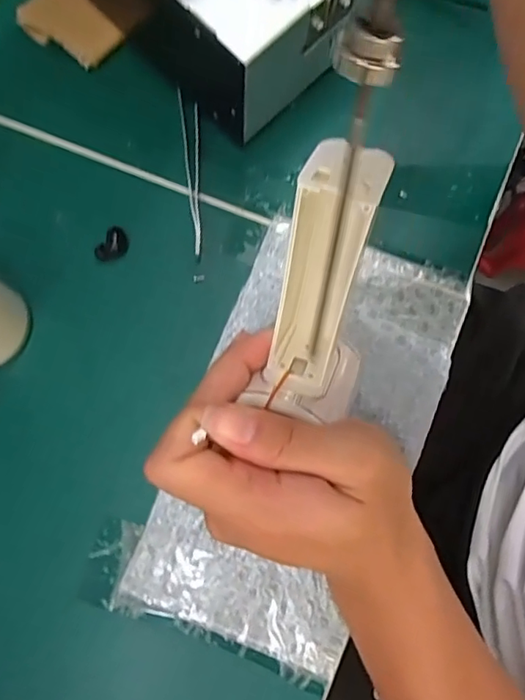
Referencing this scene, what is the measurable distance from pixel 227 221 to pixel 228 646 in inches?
9.25

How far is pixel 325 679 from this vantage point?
28.2 cm

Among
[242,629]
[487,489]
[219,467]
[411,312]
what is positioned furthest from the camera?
[487,489]

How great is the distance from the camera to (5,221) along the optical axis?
0.333 m

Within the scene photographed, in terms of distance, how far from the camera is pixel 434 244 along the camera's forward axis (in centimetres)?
32.0

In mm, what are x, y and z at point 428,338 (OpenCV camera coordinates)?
(93, -6, 306)

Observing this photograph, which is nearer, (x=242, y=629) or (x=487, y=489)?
(x=242, y=629)

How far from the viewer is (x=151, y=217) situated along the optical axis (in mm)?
331

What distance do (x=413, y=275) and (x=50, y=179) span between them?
227 mm

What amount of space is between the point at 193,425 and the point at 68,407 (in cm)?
14.0

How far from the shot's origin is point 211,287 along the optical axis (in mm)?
325

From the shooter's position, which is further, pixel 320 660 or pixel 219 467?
pixel 320 660

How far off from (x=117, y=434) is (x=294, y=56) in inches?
9.10

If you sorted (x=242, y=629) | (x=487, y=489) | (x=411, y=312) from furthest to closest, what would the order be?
(x=487, y=489) > (x=411, y=312) > (x=242, y=629)

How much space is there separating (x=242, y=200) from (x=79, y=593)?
237 mm

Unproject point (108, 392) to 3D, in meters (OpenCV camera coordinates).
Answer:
(-0.090, 0.025, 0.320)

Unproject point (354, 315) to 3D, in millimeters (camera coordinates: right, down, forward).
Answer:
(52, -20, 310)

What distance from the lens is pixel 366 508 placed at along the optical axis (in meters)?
0.208

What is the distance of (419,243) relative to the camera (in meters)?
0.321

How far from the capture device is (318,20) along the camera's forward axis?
0.283 m

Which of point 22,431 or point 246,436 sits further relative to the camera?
point 22,431

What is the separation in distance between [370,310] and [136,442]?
153mm

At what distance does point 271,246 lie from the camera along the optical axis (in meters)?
0.323
